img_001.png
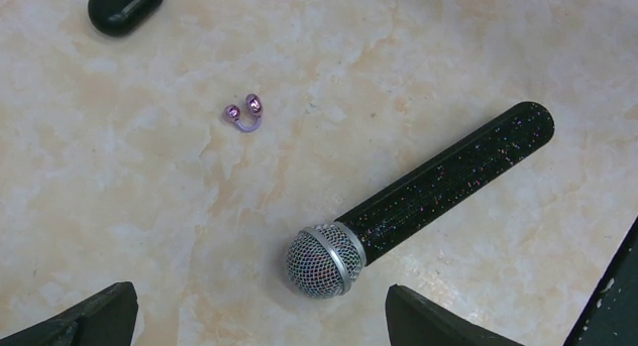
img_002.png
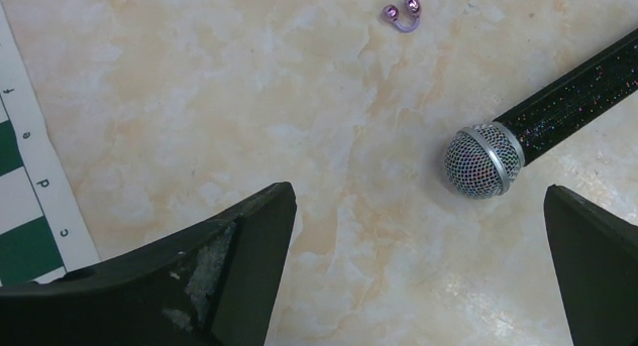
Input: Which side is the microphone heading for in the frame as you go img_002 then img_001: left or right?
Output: Left
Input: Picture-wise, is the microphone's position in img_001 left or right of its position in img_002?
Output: Left
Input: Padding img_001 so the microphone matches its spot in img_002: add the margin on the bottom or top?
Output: Bottom
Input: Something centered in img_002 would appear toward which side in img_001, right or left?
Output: Left
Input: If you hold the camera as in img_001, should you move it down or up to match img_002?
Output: Down
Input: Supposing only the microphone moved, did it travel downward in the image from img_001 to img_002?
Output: No
